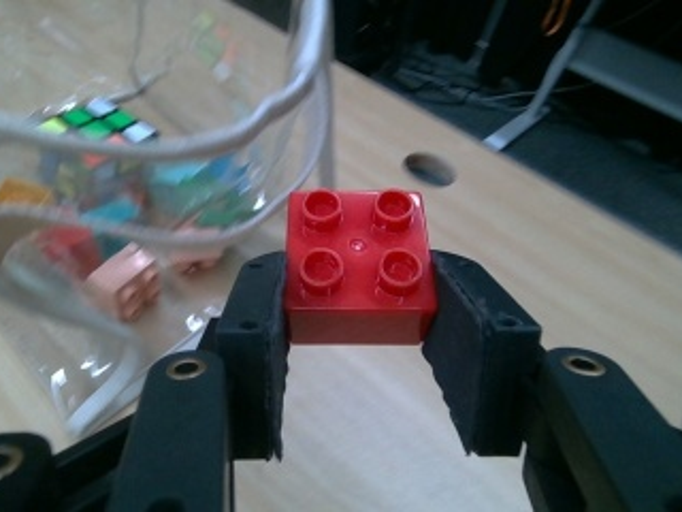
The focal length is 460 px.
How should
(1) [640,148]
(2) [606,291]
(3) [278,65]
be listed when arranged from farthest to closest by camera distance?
(1) [640,148] → (3) [278,65] → (2) [606,291]

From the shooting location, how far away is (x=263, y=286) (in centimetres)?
8.4

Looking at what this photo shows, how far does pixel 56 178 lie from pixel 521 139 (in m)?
1.810

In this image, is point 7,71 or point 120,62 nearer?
point 7,71

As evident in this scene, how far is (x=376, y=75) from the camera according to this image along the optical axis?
6.248ft

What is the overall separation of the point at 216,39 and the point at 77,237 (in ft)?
1.128

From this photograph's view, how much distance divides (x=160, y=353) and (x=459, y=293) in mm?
221

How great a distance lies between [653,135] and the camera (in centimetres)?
192.0

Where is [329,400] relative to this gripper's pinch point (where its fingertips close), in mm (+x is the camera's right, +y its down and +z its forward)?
(-10, 75, 152)

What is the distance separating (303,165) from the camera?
0.397 m

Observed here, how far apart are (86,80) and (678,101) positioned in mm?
1871

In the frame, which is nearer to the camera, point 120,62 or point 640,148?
point 120,62

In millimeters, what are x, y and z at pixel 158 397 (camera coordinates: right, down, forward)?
(-24, 18, 59)

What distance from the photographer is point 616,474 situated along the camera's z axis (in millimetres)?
49

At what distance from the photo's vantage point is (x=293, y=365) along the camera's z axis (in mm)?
273

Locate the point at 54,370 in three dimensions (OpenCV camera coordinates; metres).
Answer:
(-0.153, 0.061, 0.240)

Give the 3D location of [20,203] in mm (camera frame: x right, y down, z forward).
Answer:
(-199, -33, 277)

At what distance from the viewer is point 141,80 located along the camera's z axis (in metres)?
0.432

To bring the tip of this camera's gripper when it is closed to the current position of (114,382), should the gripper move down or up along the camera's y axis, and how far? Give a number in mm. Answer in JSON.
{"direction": "down", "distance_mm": 56}

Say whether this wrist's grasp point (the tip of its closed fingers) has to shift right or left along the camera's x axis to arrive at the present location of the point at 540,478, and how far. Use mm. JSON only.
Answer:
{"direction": "right", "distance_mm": 25}

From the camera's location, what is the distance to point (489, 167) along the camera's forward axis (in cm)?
45.8

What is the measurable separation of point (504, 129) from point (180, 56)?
1546 millimetres

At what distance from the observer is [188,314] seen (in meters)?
0.278

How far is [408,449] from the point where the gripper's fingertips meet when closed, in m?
0.177

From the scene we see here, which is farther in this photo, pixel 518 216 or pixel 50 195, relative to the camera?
pixel 518 216

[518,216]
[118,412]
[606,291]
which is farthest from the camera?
[518,216]

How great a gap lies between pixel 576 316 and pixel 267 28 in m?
0.467
